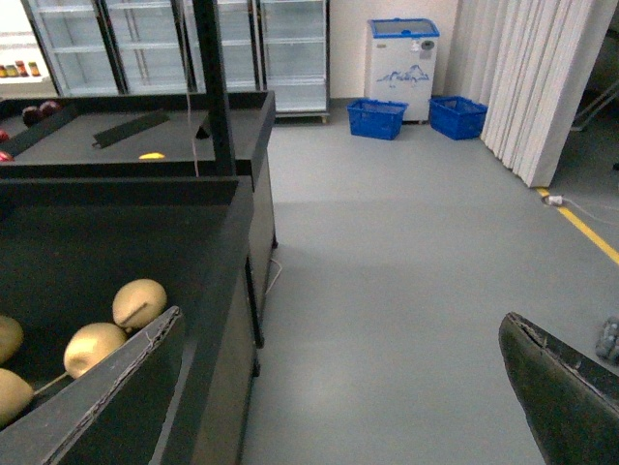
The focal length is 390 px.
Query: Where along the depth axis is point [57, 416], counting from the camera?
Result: 0.064 m
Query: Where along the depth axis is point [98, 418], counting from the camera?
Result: 0.065 m
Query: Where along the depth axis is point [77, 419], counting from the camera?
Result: 0.063 m
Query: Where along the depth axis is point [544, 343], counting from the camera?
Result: 0.084 m
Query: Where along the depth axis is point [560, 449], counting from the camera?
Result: 0.079 m
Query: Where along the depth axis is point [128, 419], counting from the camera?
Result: 0.074 m
